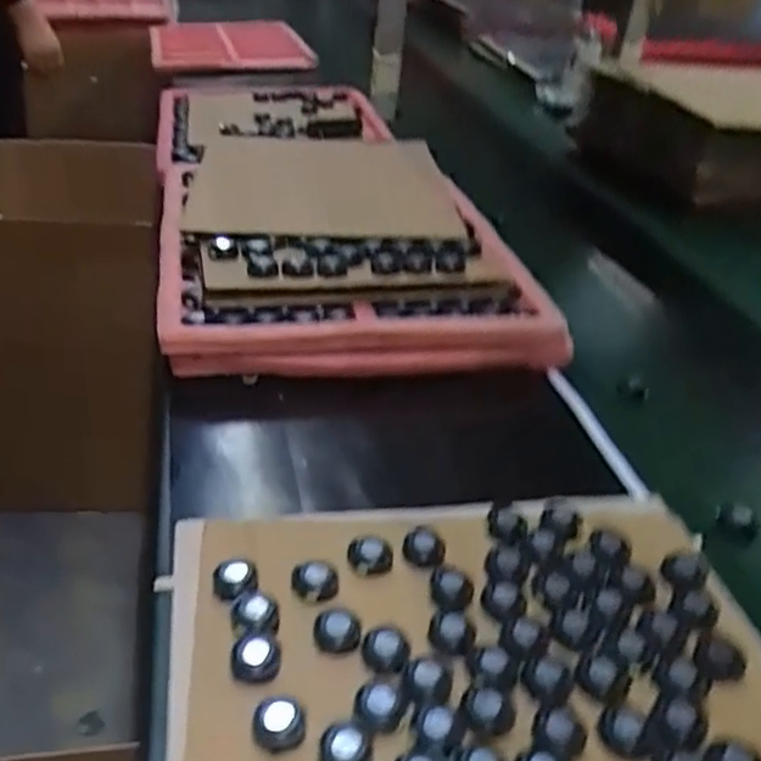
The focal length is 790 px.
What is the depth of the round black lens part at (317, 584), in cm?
50.8
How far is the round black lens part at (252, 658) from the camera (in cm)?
45.6
